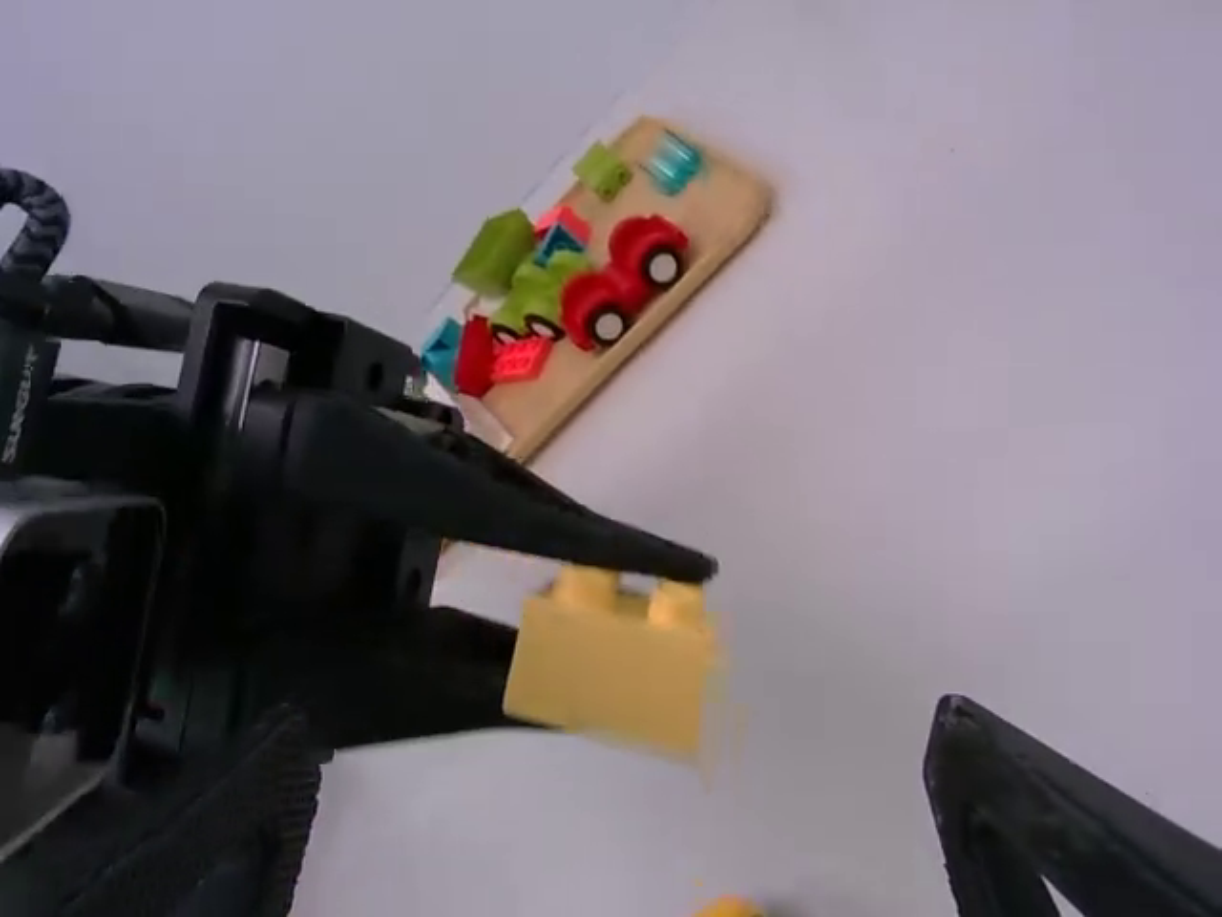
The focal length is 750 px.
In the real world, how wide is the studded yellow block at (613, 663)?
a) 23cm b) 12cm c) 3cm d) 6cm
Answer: c) 3cm
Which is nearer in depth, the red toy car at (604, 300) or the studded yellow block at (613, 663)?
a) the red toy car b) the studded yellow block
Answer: b) the studded yellow block
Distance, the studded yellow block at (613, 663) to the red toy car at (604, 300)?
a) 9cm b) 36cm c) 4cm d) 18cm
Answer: b) 36cm
